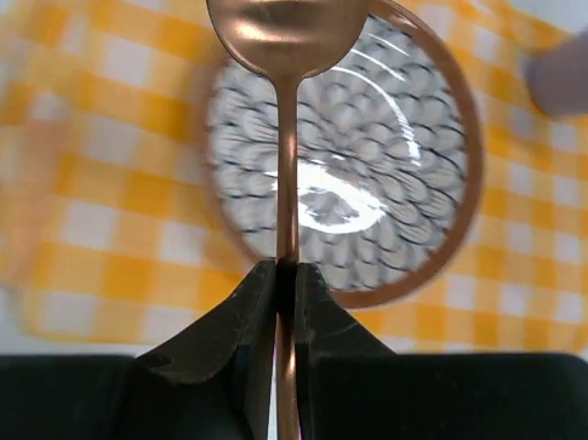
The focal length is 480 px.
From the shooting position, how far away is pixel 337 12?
0.14m

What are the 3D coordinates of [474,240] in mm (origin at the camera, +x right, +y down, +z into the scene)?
(139, 16, 360)

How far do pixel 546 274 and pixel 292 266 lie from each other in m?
0.32

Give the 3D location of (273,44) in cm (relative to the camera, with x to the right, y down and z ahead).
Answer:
(-0.6, -5.3, 14.3)

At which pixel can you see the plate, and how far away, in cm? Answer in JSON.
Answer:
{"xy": [407, 165], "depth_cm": 33.5}

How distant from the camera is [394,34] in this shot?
315 mm

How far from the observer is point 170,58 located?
0.924 feet

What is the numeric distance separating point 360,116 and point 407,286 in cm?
11.9

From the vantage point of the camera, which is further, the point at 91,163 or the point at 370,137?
the point at 370,137

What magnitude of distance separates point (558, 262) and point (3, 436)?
0.42 metres

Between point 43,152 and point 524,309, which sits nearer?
point 43,152

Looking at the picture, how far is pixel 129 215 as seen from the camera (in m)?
0.27

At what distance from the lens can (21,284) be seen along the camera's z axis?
25.3 cm

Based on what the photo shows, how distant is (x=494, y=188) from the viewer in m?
0.37

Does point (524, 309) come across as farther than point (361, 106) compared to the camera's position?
Yes

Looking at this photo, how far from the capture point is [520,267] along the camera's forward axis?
14.51 inches

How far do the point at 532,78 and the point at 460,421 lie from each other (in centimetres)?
41.9

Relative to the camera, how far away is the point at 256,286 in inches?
4.67
